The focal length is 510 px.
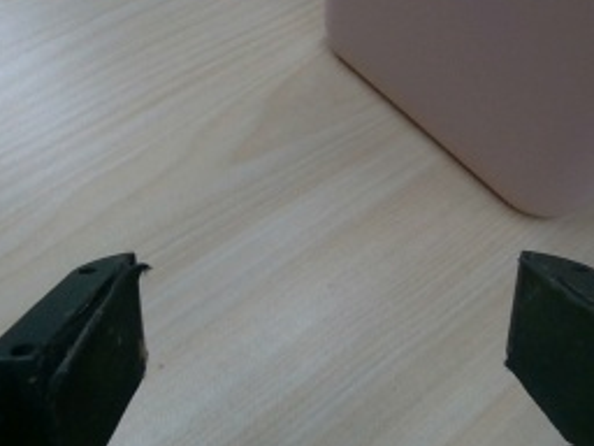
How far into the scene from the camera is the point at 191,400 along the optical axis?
6.19 inches

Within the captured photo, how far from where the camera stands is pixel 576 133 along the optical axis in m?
0.168

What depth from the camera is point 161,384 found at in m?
0.160

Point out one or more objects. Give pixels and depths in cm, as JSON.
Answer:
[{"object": "box", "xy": [539, 70], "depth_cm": 16.6}]

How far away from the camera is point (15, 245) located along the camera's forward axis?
0.621 feet

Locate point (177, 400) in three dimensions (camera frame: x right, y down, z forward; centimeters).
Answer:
(-3.8, 5.7, 15.7)

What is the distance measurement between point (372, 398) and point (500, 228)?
8.3 cm

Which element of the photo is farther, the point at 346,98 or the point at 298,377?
the point at 346,98

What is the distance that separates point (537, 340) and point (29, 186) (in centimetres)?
19.5

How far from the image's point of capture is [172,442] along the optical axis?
0.150 m

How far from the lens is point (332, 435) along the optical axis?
0.493ft

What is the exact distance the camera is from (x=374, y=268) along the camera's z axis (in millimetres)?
184

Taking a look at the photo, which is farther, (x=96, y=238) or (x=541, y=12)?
(x=96, y=238)

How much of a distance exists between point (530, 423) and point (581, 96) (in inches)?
4.05

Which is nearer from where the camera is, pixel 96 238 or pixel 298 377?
pixel 298 377

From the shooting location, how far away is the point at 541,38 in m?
0.161

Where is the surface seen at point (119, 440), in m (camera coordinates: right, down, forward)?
(-0.054, 0.066, 0.150)
